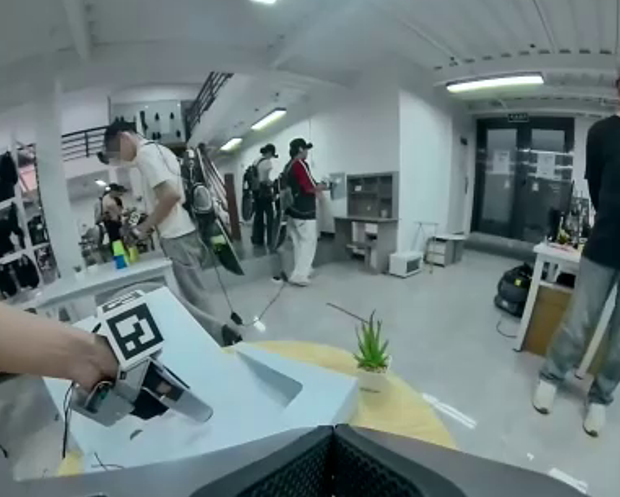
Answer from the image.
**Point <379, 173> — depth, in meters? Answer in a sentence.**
The distance from the camera to point <379, 173> is 3.2 m.

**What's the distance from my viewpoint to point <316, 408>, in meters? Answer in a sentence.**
The z-distance from the camera to point <316, 408> is 0.3 m.

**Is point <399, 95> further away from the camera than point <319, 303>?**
Yes

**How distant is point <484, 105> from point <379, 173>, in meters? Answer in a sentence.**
In the real scene, point <379, 173> and point <484, 105> are separated by 2.7 m, point to point.

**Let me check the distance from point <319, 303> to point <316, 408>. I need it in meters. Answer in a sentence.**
The distance separating point <319, 303> and point <316, 408> is roughly 2.2 m.

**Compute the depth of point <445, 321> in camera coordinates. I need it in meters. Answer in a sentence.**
The camera's distance to point <445, 321> comes out to 1.8 m.

